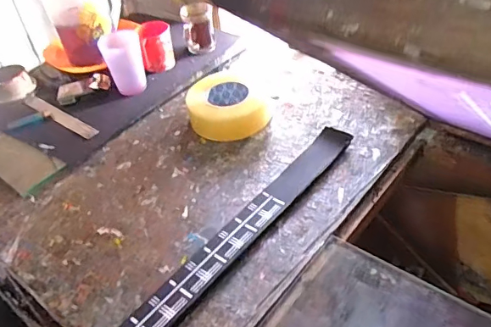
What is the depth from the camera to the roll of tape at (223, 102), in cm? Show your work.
Edge pixels: (185, 106), (271, 106)
Actual span across the view: about 15.3 cm
Span in pixels = 271 - 185 = 86 px
Focal length: about 480 px
Depth = focal length * actual span / span in pixels = 480 * 15.3 / 86 = 85.4 cm
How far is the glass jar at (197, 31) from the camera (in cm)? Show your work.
Edge pixels: (195, 2), (200, 54)
Actual span across the view: about 11.3 cm
Span in pixels = sqrt((200 - 195)^2 + (54 - 2)^2) = 52 px
Depth = focal length * actual span / span in pixels = 480 * 11.3 / 52 = 104.3 cm
